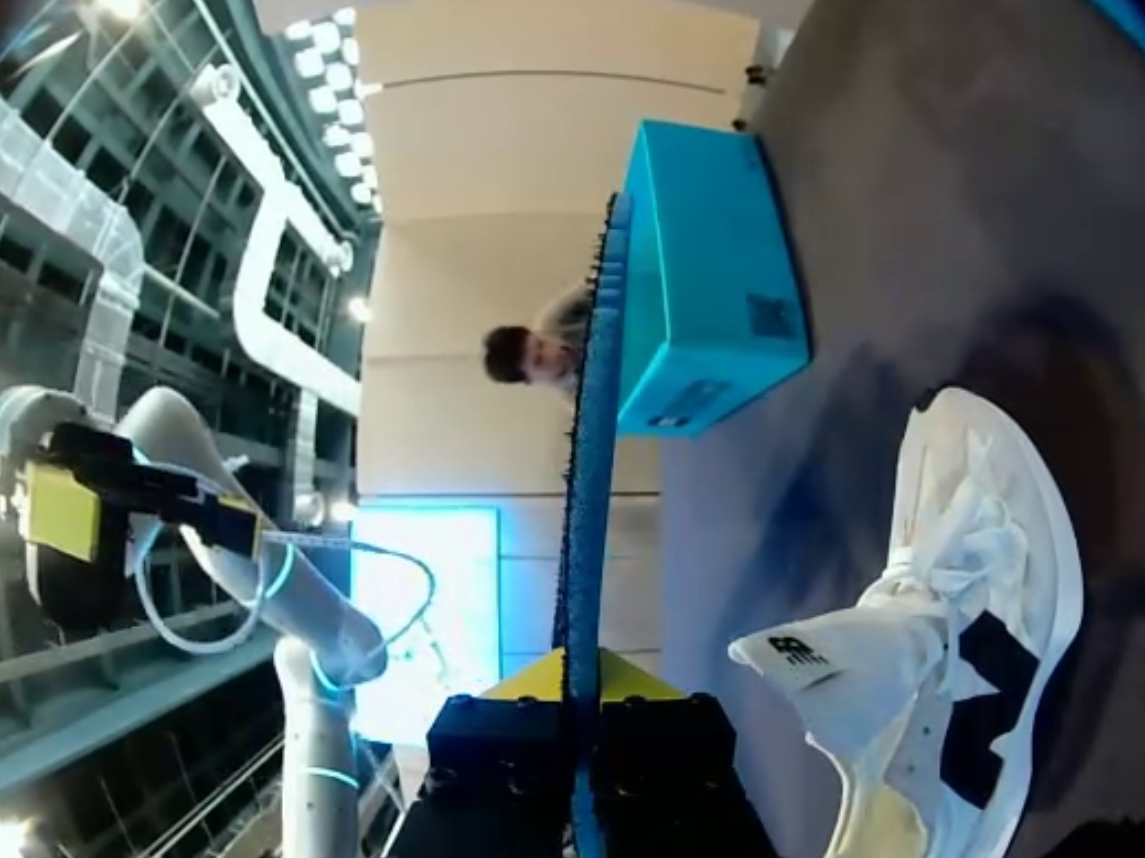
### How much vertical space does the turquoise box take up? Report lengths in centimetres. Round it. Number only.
14

